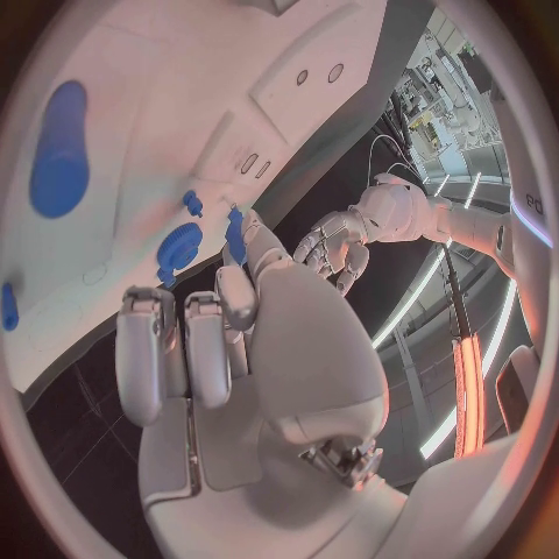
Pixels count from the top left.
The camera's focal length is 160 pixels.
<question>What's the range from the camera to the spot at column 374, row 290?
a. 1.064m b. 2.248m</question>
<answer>a</answer>
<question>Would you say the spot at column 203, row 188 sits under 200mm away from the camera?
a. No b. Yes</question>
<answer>b</answer>
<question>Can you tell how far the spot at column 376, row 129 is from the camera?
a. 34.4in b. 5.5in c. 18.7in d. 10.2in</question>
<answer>c</answer>
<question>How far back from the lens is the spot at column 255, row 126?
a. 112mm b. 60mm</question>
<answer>a</answer>
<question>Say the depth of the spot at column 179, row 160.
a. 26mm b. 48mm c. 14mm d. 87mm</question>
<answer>d</answer>
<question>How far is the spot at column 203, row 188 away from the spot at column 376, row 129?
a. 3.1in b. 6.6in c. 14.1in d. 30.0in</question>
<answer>d</answer>
